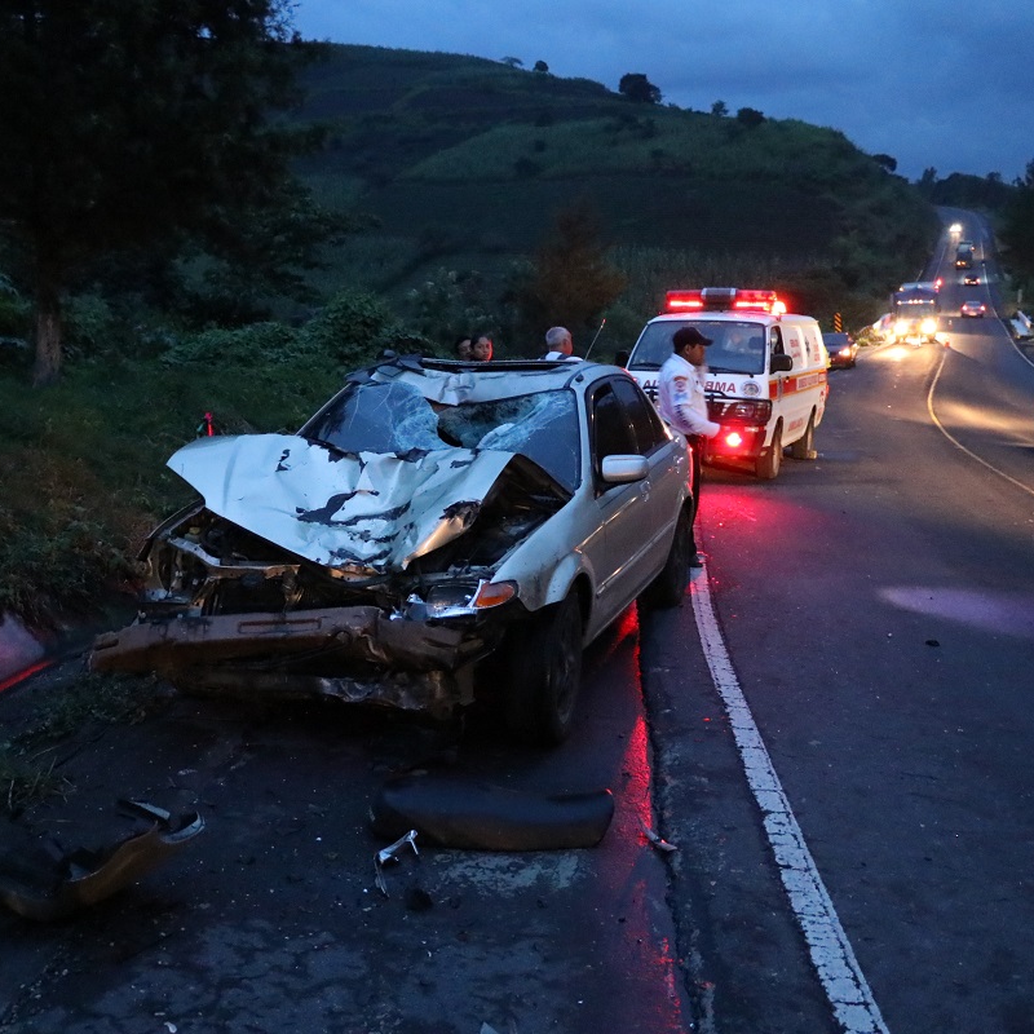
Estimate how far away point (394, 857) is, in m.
4.545
